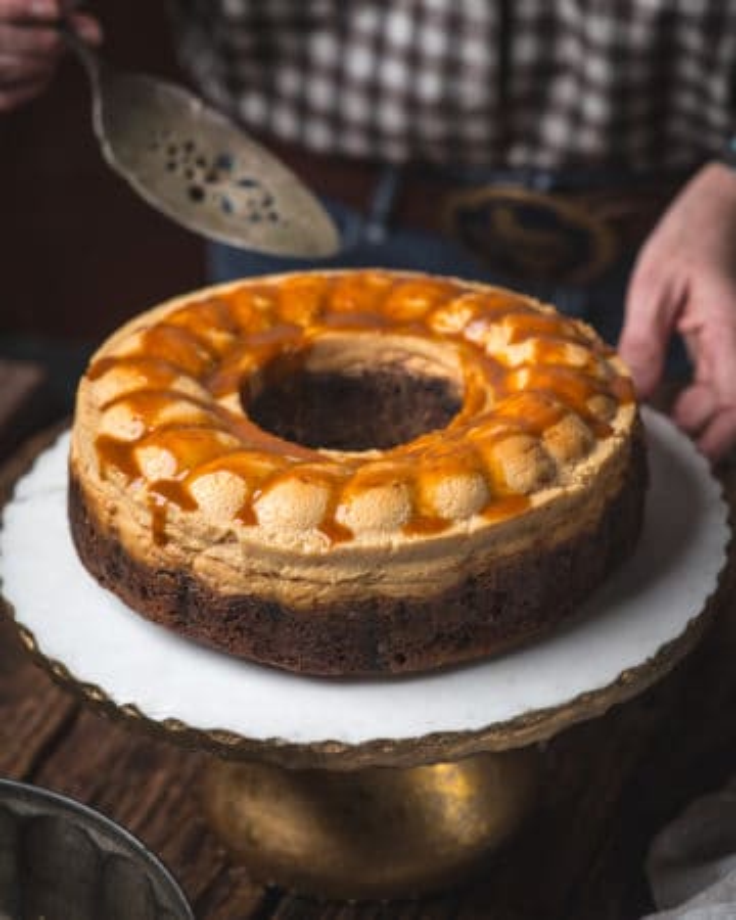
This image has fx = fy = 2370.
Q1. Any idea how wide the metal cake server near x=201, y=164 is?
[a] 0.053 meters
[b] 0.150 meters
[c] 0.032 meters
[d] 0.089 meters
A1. a

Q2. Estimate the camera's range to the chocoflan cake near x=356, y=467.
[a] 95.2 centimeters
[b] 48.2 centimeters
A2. a

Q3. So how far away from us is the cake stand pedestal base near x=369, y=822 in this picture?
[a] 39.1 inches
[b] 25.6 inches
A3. a

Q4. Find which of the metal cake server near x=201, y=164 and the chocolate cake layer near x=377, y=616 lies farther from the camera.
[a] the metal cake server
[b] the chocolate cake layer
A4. a

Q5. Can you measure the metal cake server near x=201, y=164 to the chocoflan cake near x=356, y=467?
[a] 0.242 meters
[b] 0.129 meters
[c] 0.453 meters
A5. a

